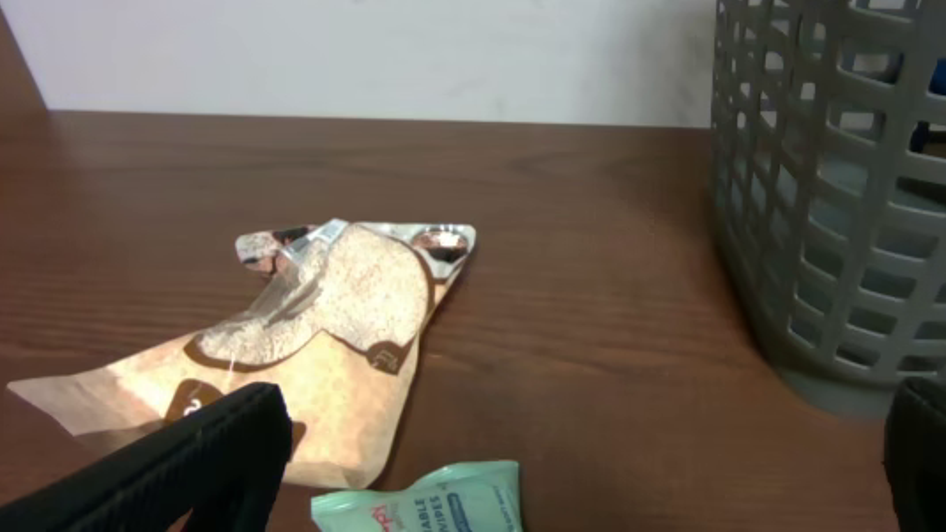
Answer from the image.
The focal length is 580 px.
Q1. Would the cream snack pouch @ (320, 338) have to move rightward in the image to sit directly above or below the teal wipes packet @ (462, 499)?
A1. yes

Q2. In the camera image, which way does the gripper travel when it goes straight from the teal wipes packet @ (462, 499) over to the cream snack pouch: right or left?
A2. left

